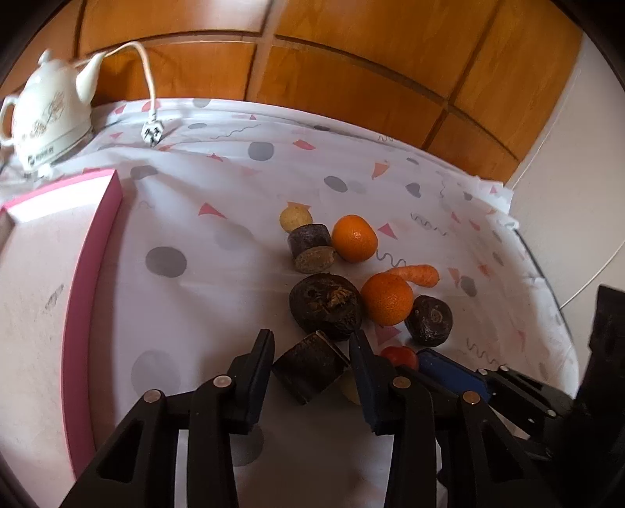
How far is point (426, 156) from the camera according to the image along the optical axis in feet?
1.440

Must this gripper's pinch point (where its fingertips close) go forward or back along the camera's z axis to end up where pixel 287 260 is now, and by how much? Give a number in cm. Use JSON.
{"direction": "forward", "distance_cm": 4.9}

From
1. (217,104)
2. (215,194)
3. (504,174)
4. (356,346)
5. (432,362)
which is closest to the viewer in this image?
(356,346)

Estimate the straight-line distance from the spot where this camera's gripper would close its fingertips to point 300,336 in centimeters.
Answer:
1.6

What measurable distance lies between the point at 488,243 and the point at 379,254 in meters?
0.279

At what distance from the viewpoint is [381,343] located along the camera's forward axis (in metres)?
0.160

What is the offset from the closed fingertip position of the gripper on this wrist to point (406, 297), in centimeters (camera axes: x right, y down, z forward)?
(6.7, -1.7, 2.5)

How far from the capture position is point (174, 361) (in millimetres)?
110

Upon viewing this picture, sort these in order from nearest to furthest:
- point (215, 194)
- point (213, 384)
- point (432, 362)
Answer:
point (213, 384) → point (432, 362) → point (215, 194)

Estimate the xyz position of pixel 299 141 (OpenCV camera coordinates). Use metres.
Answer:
(-0.015, -0.194, 0.318)

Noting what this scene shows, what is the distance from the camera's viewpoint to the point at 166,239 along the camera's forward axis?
6.04 inches

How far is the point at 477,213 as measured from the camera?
0.374 metres

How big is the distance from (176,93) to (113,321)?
39.5 cm

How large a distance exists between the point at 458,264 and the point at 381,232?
0.114 meters

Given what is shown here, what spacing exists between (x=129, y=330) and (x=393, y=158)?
0.448 metres

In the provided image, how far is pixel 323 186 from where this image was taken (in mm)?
261

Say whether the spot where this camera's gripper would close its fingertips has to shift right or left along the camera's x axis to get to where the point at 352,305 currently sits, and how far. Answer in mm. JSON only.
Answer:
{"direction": "right", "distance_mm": 26}

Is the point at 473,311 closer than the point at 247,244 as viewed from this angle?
No

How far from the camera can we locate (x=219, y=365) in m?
0.117

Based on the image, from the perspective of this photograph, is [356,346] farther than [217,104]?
No

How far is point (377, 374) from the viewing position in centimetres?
8.3

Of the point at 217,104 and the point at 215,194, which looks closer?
the point at 215,194

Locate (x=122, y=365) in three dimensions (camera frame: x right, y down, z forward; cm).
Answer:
(-10.4, 5.2, 9.6)

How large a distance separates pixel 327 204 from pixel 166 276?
0.565 feet

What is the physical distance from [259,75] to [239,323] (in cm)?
39.5

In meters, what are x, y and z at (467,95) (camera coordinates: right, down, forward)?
(0.337, -0.377, 0.323)

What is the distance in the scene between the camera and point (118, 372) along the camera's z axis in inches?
3.64
